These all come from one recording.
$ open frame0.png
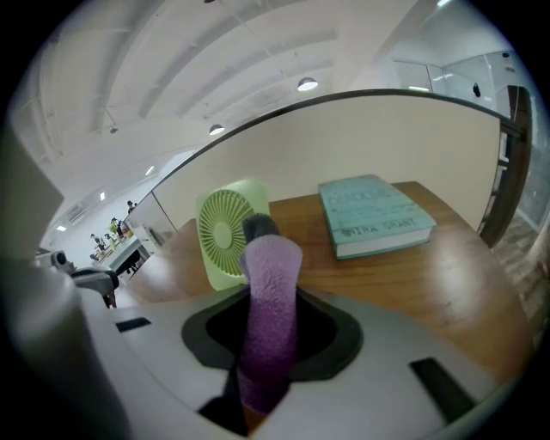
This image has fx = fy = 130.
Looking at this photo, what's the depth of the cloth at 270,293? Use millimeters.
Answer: 75
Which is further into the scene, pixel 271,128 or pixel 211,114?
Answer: pixel 211,114
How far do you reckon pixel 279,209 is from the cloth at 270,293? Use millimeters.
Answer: 330
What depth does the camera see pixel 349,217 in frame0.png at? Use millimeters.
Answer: 199
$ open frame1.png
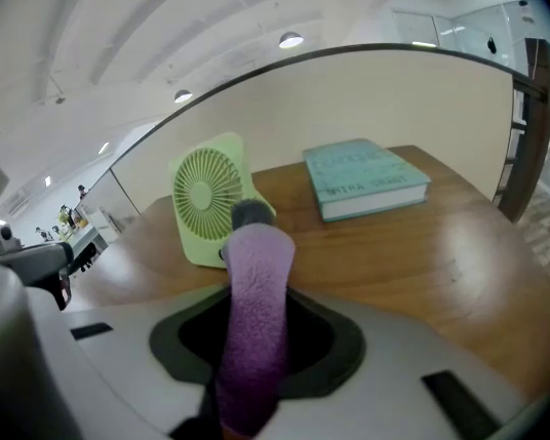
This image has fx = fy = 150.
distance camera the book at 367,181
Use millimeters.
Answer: 202
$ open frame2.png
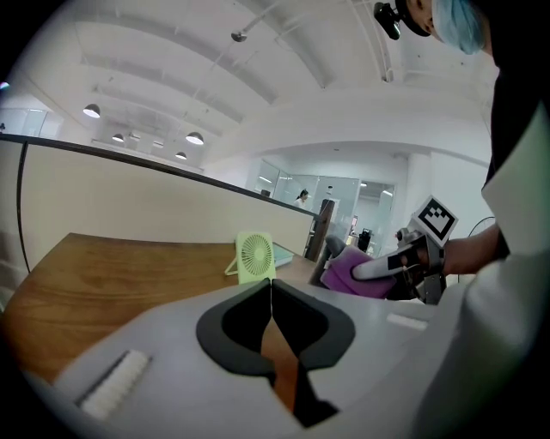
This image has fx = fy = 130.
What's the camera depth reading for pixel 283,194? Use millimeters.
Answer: 4662
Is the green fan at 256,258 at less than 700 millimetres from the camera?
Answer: Yep.
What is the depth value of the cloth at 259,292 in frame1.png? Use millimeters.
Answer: 80
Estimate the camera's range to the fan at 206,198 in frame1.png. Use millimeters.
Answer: 172
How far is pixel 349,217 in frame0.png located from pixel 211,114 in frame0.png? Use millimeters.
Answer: 5935
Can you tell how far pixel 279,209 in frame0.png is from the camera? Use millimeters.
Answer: 394
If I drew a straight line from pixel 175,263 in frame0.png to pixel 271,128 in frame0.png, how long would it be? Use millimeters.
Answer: 492
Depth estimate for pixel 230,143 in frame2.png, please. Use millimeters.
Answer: 3913
